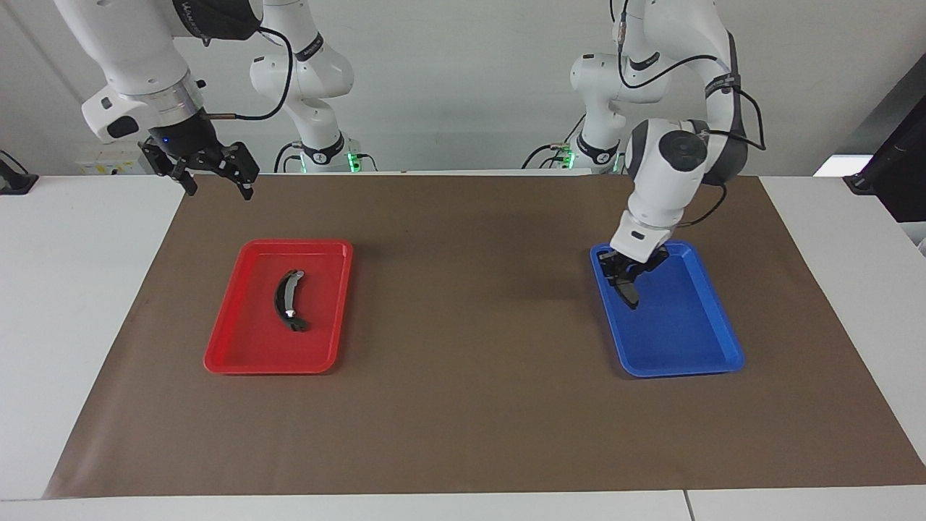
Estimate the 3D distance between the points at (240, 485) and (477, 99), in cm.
150.0
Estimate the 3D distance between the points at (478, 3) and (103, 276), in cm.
132.9
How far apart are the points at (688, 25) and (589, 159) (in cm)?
62.5
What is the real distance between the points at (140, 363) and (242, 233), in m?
0.36
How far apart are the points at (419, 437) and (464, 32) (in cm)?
133.9
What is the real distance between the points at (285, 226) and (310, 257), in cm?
13.1
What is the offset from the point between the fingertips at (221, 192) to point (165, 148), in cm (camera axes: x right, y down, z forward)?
-0.5, -3.9, -12.6
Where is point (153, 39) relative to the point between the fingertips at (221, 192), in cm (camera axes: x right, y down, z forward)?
5.1, -13.3, -23.0
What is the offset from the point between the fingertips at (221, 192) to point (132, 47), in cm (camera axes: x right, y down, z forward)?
3.7, -11.9, -24.1
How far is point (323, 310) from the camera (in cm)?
98.9
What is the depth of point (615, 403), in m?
0.88
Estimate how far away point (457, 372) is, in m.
0.91
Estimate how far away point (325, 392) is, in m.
0.88
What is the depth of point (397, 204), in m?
1.18
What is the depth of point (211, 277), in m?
1.03
